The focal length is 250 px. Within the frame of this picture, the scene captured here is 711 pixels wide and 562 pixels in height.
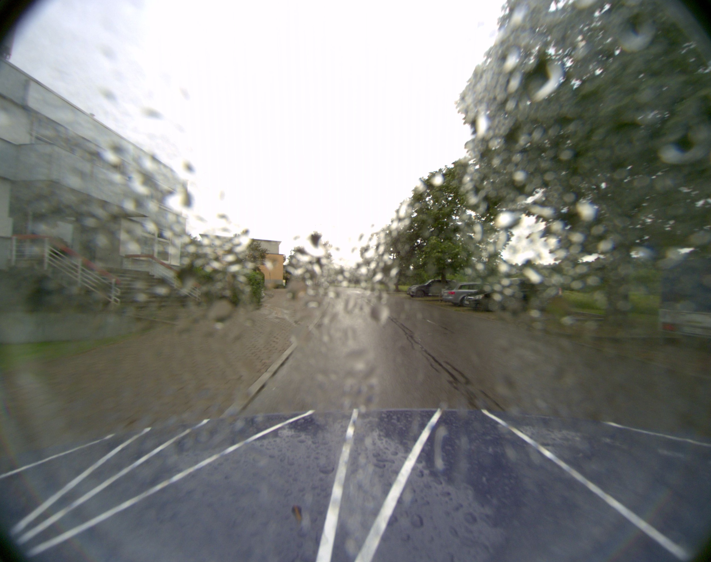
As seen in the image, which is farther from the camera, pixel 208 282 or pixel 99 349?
pixel 208 282

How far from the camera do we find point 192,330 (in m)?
8.02

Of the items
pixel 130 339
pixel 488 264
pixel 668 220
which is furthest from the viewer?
pixel 488 264

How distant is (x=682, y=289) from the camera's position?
518 cm

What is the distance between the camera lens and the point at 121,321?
8039mm

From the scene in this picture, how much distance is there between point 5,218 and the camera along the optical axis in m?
8.64

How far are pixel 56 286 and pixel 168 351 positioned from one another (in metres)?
6.53

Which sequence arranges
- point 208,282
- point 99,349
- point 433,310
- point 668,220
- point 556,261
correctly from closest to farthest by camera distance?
point 668,220 < point 99,349 < point 556,261 < point 433,310 < point 208,282

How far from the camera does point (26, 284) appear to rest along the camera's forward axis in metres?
9.22

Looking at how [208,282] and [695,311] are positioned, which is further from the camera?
[208,282]

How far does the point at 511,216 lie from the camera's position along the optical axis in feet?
32.8

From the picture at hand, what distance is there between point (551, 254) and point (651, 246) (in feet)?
14.0

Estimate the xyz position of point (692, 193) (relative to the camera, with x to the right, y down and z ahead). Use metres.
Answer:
(5.13, -1.39, 3.82)

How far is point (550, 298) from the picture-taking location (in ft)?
38.9

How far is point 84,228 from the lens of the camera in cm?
1271

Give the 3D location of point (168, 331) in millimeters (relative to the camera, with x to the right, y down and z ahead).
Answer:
(-5757, 1459, 7629)

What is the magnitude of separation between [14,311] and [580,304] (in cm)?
2472

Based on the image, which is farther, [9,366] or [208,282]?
[208,282]

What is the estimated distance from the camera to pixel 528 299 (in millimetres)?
11816

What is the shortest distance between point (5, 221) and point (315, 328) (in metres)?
11.4

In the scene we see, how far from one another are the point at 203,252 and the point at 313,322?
101ft

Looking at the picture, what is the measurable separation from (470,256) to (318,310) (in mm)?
13034

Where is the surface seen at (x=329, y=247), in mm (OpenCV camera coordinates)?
(-3521, -4713, 32480)
